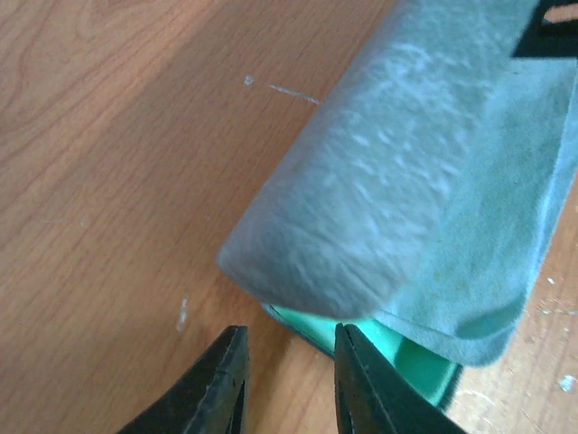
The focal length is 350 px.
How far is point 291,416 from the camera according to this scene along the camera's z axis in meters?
0.109

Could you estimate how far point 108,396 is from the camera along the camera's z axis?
0.338ft

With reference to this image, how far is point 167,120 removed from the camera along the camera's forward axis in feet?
0.422

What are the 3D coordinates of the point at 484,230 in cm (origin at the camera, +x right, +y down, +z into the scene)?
(7.1, 0.4, 12.5)

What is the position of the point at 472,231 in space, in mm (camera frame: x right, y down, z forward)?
(66, 5, 125)

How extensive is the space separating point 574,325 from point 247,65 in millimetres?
159

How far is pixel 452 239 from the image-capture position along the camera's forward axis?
0.124 m

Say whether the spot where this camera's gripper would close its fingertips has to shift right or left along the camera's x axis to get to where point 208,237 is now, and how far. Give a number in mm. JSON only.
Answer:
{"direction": "left", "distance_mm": 28}

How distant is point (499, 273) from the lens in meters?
0.120

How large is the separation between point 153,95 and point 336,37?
0.263ft

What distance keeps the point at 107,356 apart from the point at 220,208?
5.8cm

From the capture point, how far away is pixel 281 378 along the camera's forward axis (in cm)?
11.1

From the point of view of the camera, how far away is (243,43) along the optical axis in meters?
0.142

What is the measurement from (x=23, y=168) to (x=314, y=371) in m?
0.117

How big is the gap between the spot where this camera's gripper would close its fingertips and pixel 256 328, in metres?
0.022

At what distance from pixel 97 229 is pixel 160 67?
65 mm

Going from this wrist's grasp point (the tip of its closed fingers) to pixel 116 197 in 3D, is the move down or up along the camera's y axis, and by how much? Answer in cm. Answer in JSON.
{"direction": "up", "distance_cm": 4.2}

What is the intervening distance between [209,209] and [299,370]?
0.200 feet

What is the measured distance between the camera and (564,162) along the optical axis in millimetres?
133

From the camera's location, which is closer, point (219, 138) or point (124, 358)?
point (124, 358)

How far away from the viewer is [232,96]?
135mm

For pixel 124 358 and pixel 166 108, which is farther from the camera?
pixel 166 108

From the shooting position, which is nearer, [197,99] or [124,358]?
[124,358]

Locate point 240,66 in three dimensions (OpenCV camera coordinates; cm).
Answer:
(-1.8, -6.0, 13.9)

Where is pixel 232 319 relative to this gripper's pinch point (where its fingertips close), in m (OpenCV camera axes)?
(-0.019, -0.002, 0.019)
